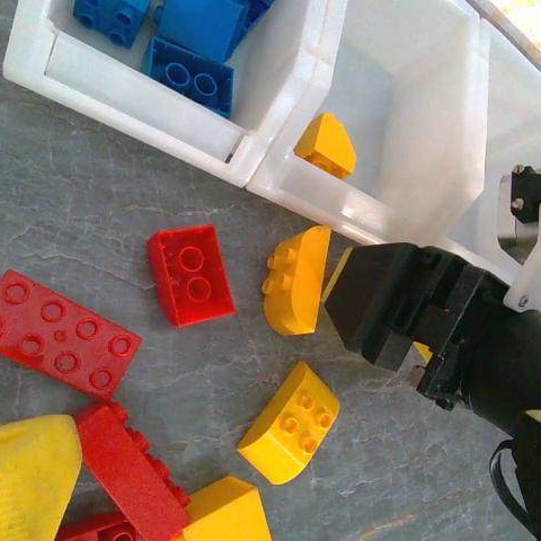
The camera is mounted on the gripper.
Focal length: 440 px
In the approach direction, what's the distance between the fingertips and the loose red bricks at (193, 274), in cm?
About 13.2 cm.
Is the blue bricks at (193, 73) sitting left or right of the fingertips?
Left.
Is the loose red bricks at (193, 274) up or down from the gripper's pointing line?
Down.
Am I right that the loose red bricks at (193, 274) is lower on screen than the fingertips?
No.
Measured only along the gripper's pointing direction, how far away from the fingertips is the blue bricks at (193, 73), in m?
About 0.202 m.
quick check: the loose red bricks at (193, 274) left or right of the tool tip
Left.
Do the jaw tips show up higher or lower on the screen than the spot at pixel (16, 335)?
Lower.
